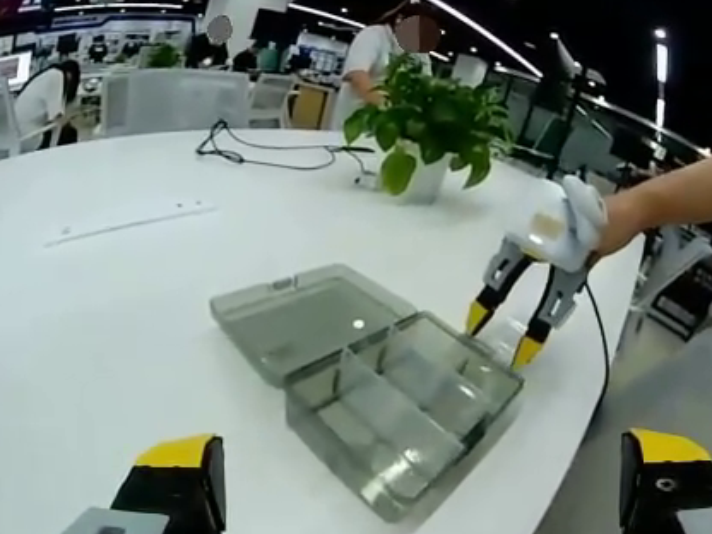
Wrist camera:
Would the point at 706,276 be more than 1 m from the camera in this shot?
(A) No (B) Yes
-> (B) Yes
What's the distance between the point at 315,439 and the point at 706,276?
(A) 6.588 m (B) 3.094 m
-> (B) 3.094 m
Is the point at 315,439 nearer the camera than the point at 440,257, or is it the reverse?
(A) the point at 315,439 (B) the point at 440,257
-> (A) the point at 315,439
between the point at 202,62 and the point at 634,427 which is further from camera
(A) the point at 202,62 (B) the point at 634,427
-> (A) the point at 202,62
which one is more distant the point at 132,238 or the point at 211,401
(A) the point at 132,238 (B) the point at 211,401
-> (A) the point at 132,238
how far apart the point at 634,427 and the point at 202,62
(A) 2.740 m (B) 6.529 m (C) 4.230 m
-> (C) 4.230 m
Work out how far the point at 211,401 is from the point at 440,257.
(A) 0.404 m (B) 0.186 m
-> (A) 0.404 m
